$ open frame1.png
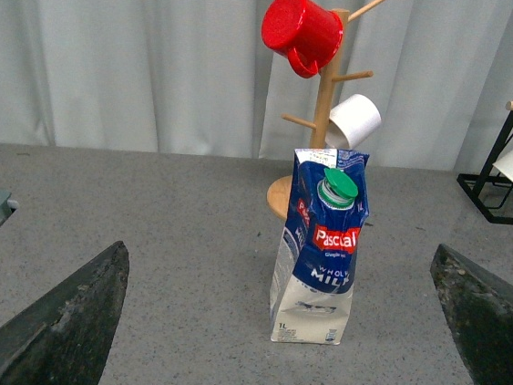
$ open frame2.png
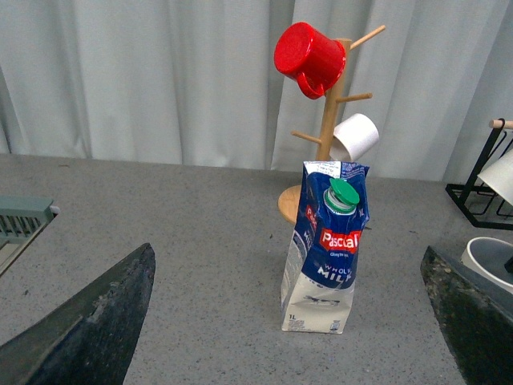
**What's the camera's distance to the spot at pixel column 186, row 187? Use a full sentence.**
The camera is separated from the spot at pixel column 186, row 187 by 0.639 m.

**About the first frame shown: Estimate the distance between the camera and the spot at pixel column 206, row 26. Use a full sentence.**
The spot at pixel column 206, row 26 appears at a camera distance of 0.581 m.

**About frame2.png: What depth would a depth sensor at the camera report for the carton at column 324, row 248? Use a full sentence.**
The estimated depth of the carton at column 324, row 248 from the camera is 0.290 m.

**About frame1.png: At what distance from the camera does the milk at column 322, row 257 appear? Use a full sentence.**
The depth of the milk at column 322, row 257 is 0.294 m.

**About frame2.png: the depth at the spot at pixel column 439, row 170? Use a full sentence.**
The range from the camera to the spot at pixel column 439, row 170 is 0.708 m.

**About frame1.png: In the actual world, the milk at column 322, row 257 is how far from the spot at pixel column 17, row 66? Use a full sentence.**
The distance of the milk at column 322, row 257 from the spot at pixel column 17, row 66 is about 0.645 m.

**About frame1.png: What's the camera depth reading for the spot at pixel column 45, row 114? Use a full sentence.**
By my estimate, the spot at pixel column 45, row 114 is 0.679 m from the camera.

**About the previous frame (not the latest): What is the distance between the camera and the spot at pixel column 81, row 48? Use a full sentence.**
The camera sees the spot at pixel column 81, row 48 at a depth of 0.599 m.

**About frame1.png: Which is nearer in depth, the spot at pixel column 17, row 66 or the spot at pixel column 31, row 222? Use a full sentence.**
Depth-wise, of the spot at pixel column 17, row 66 and the spot at pixel column 31, row 222, the nearer is the spot at pixel column 31, row 222.

